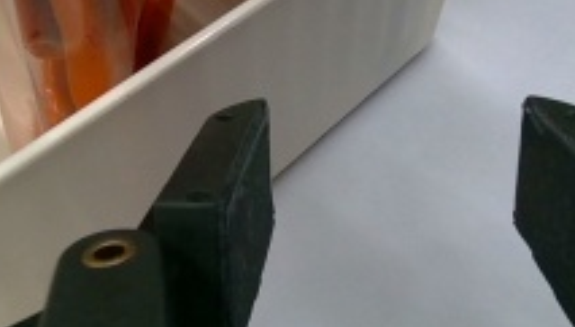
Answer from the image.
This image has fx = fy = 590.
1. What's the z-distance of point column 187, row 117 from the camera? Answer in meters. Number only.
0.140
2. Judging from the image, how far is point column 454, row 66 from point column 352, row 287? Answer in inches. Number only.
4.3
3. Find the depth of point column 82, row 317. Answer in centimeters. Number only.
6.0
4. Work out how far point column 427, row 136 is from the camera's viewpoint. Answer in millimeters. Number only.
223
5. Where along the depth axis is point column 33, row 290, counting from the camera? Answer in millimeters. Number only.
120
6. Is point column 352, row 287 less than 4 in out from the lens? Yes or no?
no
